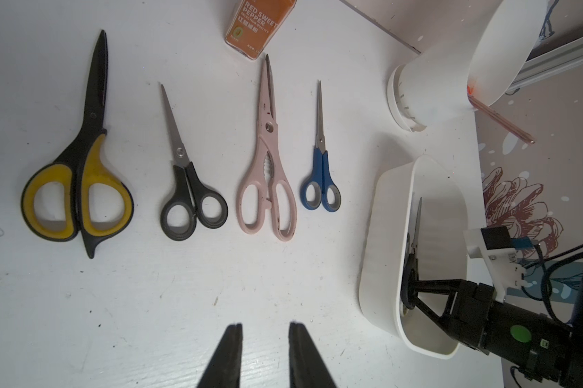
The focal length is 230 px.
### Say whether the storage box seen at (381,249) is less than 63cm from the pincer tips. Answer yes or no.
yes

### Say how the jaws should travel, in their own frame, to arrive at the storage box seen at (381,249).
right by 15.3cm, down by 10.8cm and forward by 18.8cm

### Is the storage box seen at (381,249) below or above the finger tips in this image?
above

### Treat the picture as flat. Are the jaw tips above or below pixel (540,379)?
above

